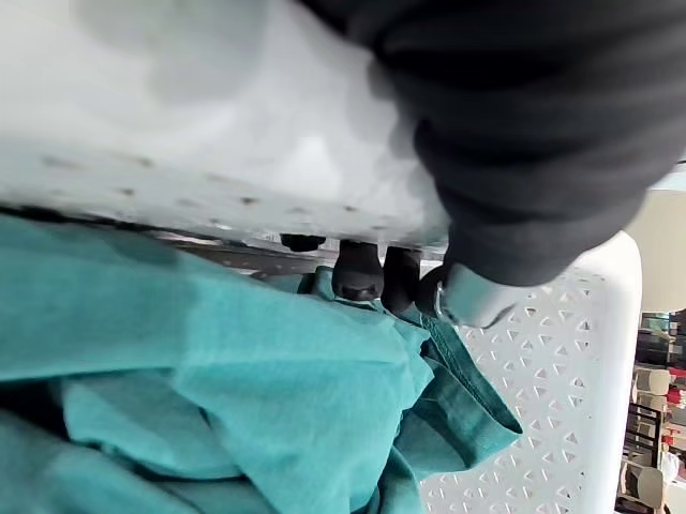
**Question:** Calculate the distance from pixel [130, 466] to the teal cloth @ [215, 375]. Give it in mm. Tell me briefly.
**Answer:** From pixel [130, 466] to the teal cloth @ [215, 375] it is 32 mm.

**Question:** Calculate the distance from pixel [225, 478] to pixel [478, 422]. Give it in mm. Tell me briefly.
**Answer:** From pixel [225, 478] to pixel [478, 422] it is 145 mm.

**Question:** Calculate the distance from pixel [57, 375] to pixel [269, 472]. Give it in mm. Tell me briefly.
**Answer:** From pixel [57, 375] to pixel [269, 472] it is 60 mm.

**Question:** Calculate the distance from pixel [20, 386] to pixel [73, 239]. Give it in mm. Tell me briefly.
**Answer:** From pixel [20, 386] to pixel [73, 239] it is 38 mm.

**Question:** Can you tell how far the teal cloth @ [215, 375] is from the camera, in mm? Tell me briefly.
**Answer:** The teal cloth @ [215, 375] appears at a camera distance of 84 mm.

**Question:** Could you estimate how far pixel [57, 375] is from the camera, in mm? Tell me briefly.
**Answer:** Looking through the camera, pixel [57, 375] is about 73 mm away.

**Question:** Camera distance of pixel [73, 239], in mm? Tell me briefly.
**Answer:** Relative to the camera, pixel [73, 239] sits at a depth of 71 mm.

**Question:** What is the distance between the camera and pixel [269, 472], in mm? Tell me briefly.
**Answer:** Relative to the camera, pixel [269, 472] sits at a depth of 95 mm.

